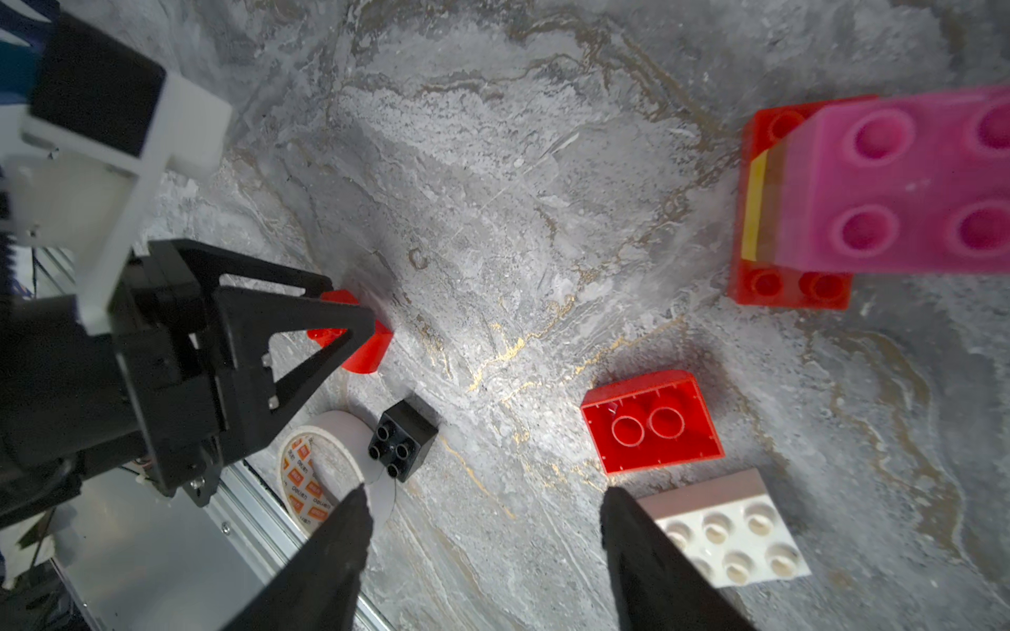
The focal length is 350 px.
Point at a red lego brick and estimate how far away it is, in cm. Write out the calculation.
Location: (647, 417)
Opposite edges: (593, 441), (707, 409)
Size in pixels = √((707 - 593)² + (441 - 409)²) = 118 px
Physical size ≈ 4.7 cm
Depth = focal length · physical size / size in pixels = 350 · 4.7 / 118 = 13.9 cm
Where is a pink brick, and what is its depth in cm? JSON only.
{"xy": [896, 178], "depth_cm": 6.7}
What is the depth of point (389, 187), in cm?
21.0
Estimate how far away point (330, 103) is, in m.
0.218
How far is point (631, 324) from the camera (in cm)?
16.6
